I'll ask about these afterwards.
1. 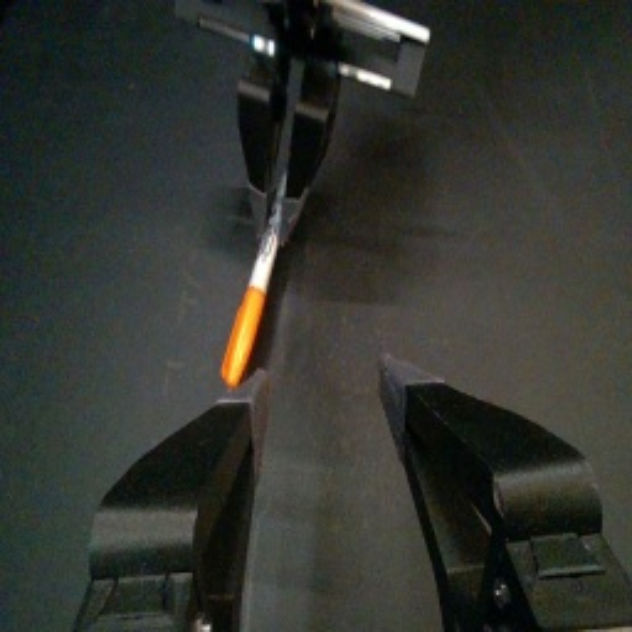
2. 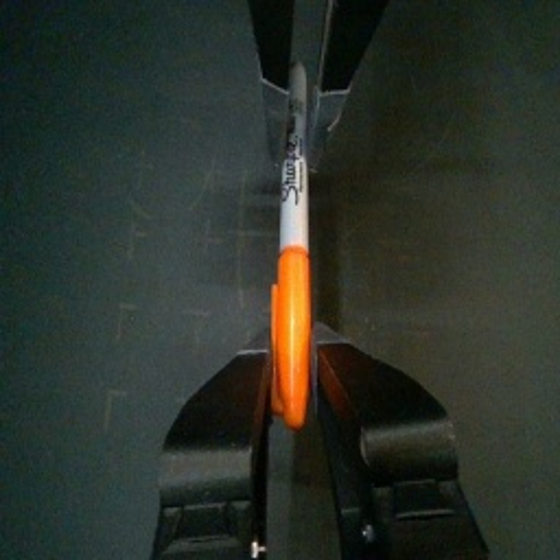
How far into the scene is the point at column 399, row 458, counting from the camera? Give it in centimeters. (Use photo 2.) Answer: 6.2
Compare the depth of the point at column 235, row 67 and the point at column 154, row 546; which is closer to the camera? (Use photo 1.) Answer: point at column 154, row 546
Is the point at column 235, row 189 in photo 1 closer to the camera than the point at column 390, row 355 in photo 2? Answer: no
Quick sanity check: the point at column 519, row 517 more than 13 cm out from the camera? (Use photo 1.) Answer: no
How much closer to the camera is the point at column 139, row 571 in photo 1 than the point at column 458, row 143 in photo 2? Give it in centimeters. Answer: 13.6
